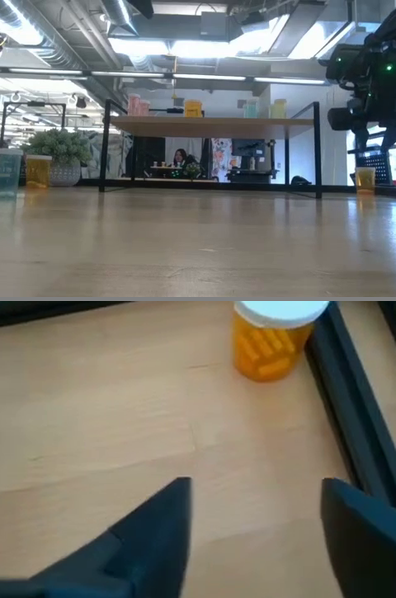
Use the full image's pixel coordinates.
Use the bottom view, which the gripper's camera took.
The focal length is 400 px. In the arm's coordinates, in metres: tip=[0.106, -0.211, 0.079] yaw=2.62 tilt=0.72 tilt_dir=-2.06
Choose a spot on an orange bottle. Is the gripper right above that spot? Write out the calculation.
Orange bottle: pixel (275, 308)
Where the gripper would land: (249, 527)
Gap right in the picture ≈ 0.010 m
Gap up in the picture ≈ 0.081 m
Picture right, in the arm's axes = (cos(yaw), sin(yaw)) = (cos(2.62), sin(2.62)) = (-0.867, 0.498)
Picture up, in the arm's axes = (-sin(yaw), cos(yaw)) = (-0.498, -0.867)
Move = gap right · picture right + gap up · picture up = 0.010 · (-0.867, 0.498) + 0.081 · (-0.498, -0.867) = (-0.049, -0.065) m
New position = tip + move = (0.106, -0.211) + (-0.049, -0.065) = (0.057, -0.276) m
Length of the move = √((-0.049)² + (-0.065)²) = 0.081 m
Lined up (within 0.02 m)? 0.081 ≥ 0.02, so no
